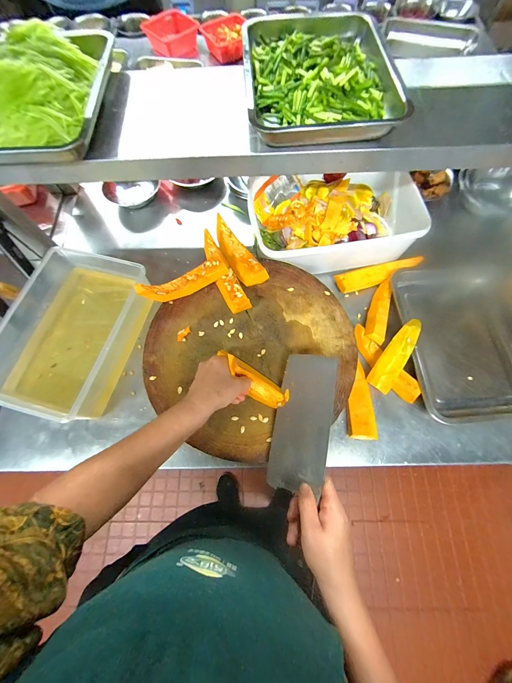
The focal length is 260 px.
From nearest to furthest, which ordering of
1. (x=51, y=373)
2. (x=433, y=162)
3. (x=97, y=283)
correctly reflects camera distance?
(x=433, y=162) → (x=51, y=373) → (x=97, y=283)

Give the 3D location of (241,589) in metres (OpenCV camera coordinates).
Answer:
(-0.013, 0.233, 0.246)

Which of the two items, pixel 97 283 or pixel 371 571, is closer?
pixel 97 283

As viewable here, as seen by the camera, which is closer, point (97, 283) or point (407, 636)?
point (97, 283)

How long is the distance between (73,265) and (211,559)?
66.3 centimetres

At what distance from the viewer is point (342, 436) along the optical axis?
539 mm

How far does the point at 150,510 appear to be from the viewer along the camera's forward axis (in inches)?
49.14

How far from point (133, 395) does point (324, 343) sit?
1.383ft

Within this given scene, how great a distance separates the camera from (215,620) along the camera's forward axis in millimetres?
198

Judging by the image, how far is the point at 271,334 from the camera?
513mm

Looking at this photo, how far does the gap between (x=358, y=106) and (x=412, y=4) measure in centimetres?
143.8

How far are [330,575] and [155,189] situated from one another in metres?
0.91

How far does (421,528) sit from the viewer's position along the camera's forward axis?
1.20m

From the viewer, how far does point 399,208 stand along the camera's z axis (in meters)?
0.67

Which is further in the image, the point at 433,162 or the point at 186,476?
the point at 186,476

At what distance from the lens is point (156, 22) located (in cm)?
110.9

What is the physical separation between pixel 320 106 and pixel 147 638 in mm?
663

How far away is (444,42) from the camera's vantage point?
1070mm

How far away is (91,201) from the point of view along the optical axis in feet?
2.71

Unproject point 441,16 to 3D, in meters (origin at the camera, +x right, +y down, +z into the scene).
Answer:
(0.833, -1.457, 1.173)

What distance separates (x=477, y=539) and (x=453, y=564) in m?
0.16

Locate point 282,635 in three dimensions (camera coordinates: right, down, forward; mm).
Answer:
(21, 234, 208)

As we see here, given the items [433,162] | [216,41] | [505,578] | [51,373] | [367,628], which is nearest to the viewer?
[367,628]
